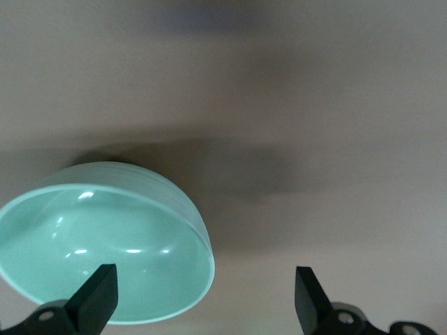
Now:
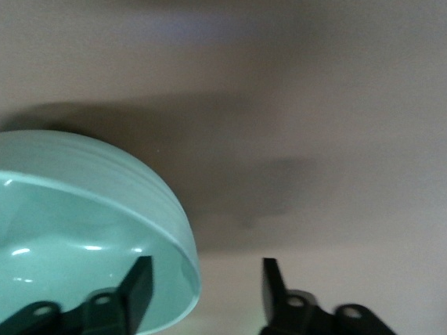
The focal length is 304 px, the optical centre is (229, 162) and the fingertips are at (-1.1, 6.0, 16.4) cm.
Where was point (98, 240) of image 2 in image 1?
[134, 244]
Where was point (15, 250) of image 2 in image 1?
[79, 250]
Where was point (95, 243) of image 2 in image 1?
[132, 246]
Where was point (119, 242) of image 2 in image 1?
[152, 245]
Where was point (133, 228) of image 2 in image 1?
[162, 234]
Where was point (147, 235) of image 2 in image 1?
[173, 238]
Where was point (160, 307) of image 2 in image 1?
[178, 292]
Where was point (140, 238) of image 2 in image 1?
[167, 241]
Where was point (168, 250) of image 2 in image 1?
[188, 240]
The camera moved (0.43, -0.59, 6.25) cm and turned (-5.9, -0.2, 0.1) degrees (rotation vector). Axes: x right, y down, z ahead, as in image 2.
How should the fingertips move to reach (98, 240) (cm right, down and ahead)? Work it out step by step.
In image 1: (134, 244)
Lens distortion: small
Corrected for the turn = (134, 244) rotated by (5.9, 0.2, -0.1) degrees = (137, 211)
Shift in x = 137 - 98 = 39 px
Pixels from centre = 137 - 229 = -92 px
Depth = (focal length * move right - pixels from centre * move ahead) / shift = (304 * 0.43 - (-92) * 6.25) / 39 = (130.72 - (-575)) / 39 = 705.72 / 39 = 18.1 cm
Right of the camera = (x - centre x) * depth / focal length = (98 - 229) * 18.1 / 304 = -7.8 cm
Down from the camera = (y - centre y) * depth / focal length = (240 - 162) * 18.1 / 304 = 4.6 cm
From the fingertips = (right, down, depth) - fingertips = (-7.8, 4.6, 18.1) - (-1.1, 6.0, 16.4) = (-6.7, -1.4, 1.7) cm
Between the fingers? no
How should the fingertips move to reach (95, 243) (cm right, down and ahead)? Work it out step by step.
In image 1: (132, 246)
Lens distortion: small
Corrected for the turn = (132, 246) rotated by (5.9, 0.2, -0.1) degrees = (135, 213)
Shift in x = 135 - 95 = 40 px
Pixels from centre = 135 - 229 = -94 px
Depth = (focal length * move right - pixels from centre * move ahead) / shift = (304 * 0.43 - (-94) * 6.25) / 40 = (130.72 - (-587.5)) / 40 = 718.22 / 40 = 18.0 cm
Right of the camera = (x - centre x) * depth / focal length = (95 - 229) * 18.0 / 304 = -7.9 cm
Down from the camera = (y - centre y) * depth / focal length = (243 - 162) * 18.0 / 304 = 4.8 cm
From the fingertips = (right, down, depth) - fingertips = (-7.9, 4.8, 18.0) - (-1.1, 6.0, 16.4) = (-6.8, -1.2, 1.6) cm
Between the fingers? no
